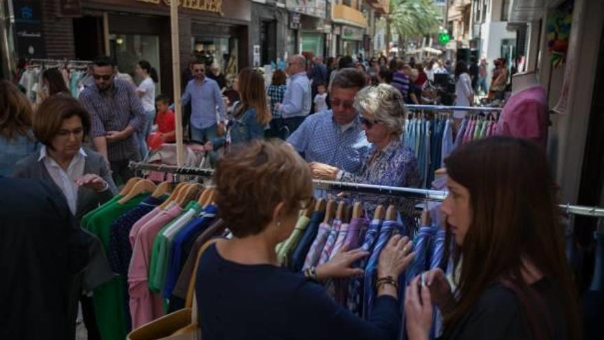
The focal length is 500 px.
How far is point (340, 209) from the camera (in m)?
2.20
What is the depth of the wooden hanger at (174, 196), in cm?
248.2
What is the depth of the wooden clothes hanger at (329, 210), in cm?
221.3
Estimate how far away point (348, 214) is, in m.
2.22
